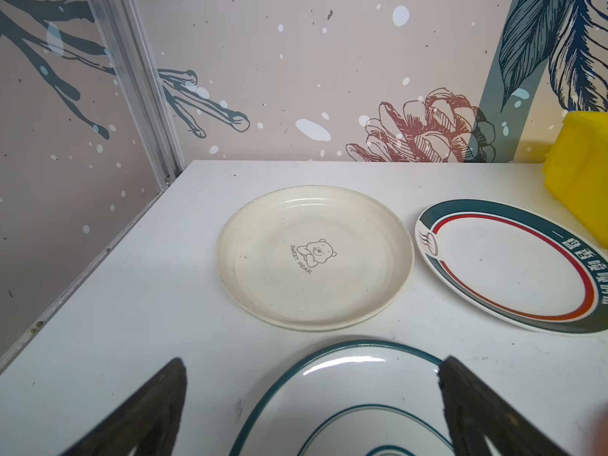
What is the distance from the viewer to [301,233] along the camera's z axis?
1.019 ft

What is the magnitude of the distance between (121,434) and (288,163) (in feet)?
1.39

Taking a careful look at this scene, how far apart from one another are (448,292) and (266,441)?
0.20 m

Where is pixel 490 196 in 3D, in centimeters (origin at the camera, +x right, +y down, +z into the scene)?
(27.2, -4.3, 36.5)

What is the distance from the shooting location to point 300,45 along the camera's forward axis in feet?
1.27

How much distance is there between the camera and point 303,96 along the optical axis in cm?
42.6

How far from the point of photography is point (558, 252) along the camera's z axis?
0.880 ft

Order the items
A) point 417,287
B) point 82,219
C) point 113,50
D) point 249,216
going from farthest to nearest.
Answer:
point 113,50 → point 82,219 → point 249,216 → point 417,287

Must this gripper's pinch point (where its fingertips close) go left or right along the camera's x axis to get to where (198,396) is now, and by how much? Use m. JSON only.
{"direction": "left", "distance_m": 0.075}

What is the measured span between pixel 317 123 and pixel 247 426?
409 millimetres

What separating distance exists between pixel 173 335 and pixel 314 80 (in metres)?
0.38

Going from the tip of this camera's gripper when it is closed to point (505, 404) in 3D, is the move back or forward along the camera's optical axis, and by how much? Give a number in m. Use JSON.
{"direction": "back", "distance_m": 0.026}

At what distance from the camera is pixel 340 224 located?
320 mm

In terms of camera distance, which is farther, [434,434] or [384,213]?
[384,213]

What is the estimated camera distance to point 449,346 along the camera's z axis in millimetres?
206

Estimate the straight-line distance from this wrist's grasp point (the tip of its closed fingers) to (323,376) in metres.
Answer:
0.10

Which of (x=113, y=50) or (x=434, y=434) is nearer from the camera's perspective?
(x=434, y=434)

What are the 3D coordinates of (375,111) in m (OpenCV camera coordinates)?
(0.122, -0.186, 0.432)

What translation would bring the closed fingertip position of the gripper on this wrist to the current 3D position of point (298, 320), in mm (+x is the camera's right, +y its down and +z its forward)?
(-6, 26, 130)

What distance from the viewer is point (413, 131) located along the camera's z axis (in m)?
0.45

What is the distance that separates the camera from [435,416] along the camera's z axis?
0.17 metres

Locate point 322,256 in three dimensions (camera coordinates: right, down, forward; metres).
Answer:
(0.021, 0.029, 0.281)

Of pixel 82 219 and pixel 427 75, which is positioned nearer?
pixel 82 219

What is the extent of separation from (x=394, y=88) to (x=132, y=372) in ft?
1.54

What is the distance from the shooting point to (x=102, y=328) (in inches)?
8.94

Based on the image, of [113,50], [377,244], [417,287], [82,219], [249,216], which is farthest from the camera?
[113,50]

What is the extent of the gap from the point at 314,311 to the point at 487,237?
0.22 meters
